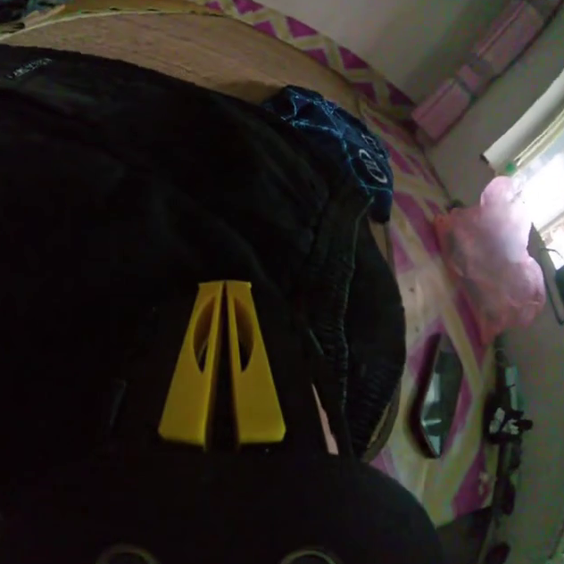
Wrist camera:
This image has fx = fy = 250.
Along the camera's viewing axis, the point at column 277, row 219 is 0.24 m out.
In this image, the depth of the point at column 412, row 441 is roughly 0.28 m.
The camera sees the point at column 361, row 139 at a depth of 0.56 m.
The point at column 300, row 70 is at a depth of 0.88 m.
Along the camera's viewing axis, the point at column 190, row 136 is 0.25 m out.
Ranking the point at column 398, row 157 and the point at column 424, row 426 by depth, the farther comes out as the point at column 398, row 157.
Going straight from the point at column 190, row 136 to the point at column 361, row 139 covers 0.47 m.
